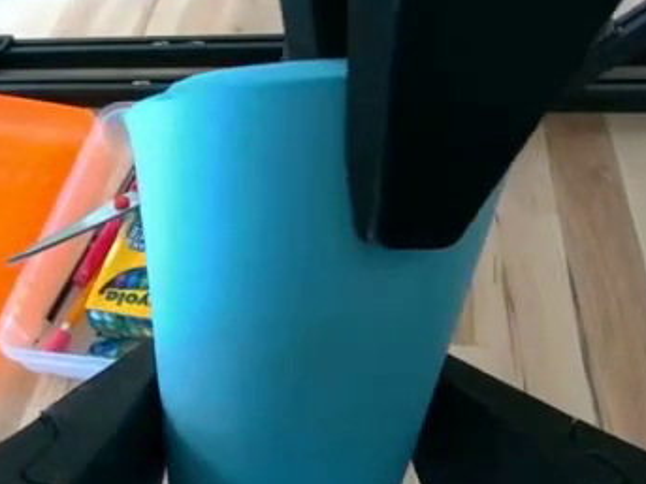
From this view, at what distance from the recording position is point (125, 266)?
367 millimetres

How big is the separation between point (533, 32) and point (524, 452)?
4.5 cm

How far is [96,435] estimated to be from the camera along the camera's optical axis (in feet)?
0.214

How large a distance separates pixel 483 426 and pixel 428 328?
0.014 meters

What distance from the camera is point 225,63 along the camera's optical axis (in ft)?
1.776

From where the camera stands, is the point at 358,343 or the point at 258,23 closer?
the point at 358,343

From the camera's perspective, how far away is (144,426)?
78mm

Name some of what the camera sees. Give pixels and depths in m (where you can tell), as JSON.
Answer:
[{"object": "yellow crayon box", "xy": [121, 289], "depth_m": 0.359}, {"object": "clear case", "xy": [59, 328]}]

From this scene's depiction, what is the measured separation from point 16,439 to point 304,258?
38 millimetres

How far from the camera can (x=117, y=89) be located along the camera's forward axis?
0.512m

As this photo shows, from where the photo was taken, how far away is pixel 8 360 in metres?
0.363

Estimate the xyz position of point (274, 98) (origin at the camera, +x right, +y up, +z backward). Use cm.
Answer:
(-0.5, 1.4, -6.2)

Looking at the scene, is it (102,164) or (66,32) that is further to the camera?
(66,32)

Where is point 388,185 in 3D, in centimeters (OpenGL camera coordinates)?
(0.6, 0.5, -6.1)

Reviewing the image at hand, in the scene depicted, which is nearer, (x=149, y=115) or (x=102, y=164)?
(x=149, y=115)

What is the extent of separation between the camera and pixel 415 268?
7.4 centimetres

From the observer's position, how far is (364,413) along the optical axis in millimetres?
80
